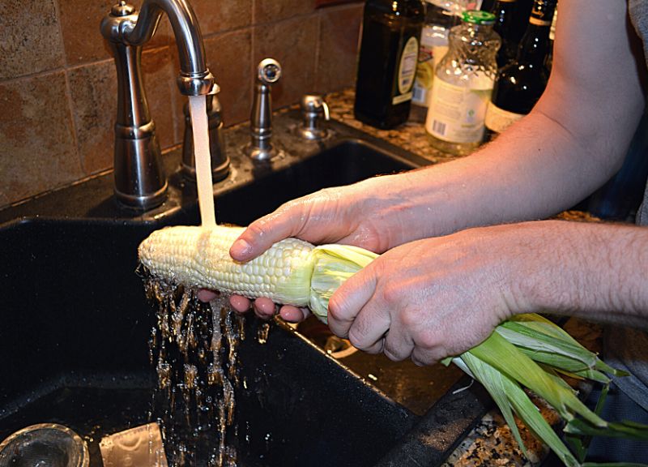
estimated 3D distance, the green husk leaf near (533, 378) to the corn on the cob near (257, 274) ... 27 centimeters.
depth at the green husk leaf near (533, 378) ... 76 centimeters.
the corn on the cob near (257, 274)-to-glass bottle near (464, 85) depth gap ... 27 centimeters.
